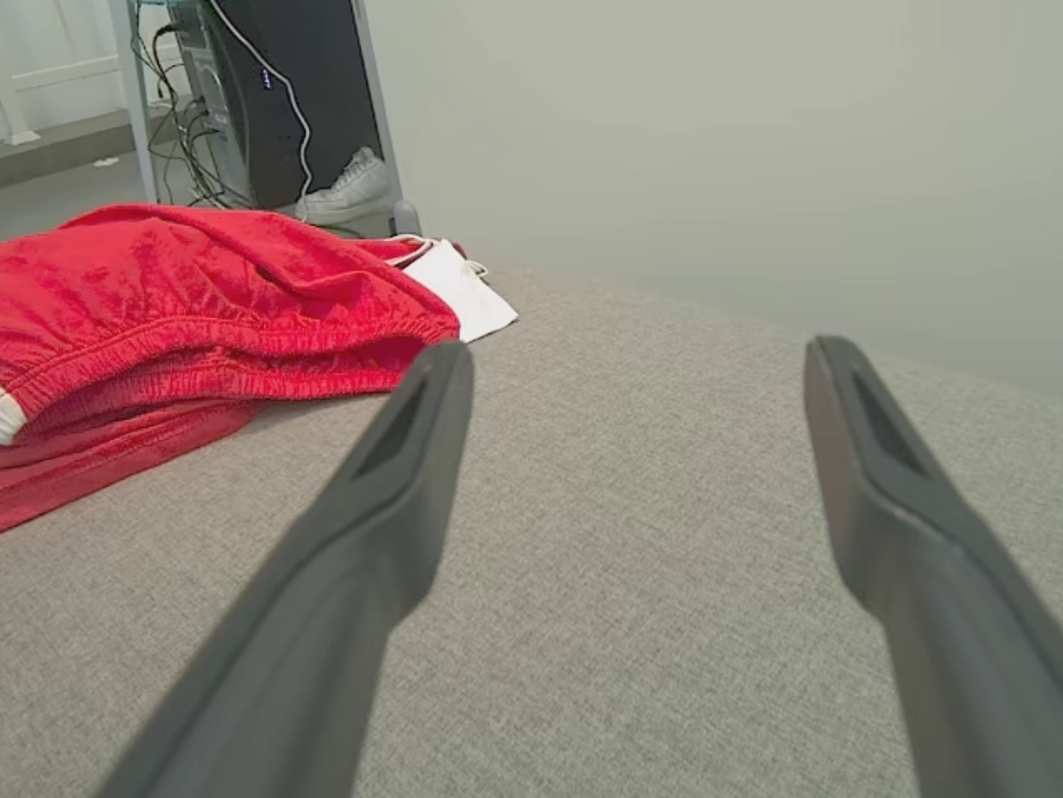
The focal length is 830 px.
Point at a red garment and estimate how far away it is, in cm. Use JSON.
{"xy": [102, 343], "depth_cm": 35.6}
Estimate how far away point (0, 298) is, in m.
0.34
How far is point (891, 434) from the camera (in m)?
0.09
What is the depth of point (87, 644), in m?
0.28
